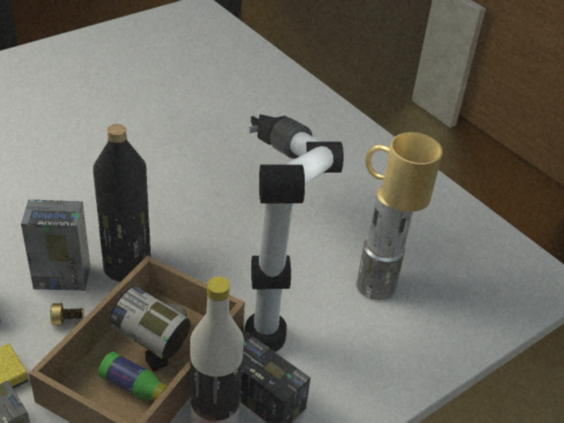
1. i need the depth for point x=132, y=316
Measure in meters. Use a full sentence.
In this image, the depth of point x=132, y=316 is roughly 1.29 meters.
2. what depth is point x=210, y=317 at
Measure in meters. Use a full sentence.
From where the picture was taken, point x=210, y=317 is about 1.15 meters away.
3. Need depth of the bottle at x=122, y=204 from the camera. Measure in meters. Use a full sentence.
The z-distance from the camera to the bottle at x=122, y=204 is 1.39 meters.
